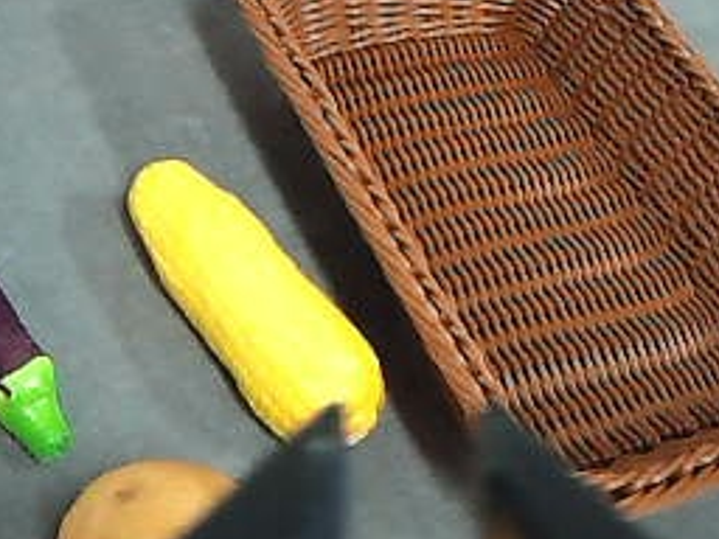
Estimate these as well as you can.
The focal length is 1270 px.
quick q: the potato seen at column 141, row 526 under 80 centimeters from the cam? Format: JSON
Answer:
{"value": true}
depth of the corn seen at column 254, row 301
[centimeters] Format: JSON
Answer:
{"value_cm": 44.9}
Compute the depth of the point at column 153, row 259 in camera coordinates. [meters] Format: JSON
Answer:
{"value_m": 0.497}
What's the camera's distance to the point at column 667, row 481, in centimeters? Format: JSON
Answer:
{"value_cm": 41.4}
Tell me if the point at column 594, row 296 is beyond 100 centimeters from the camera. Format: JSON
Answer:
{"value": false}
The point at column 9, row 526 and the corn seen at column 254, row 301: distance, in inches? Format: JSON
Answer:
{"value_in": 4.2}
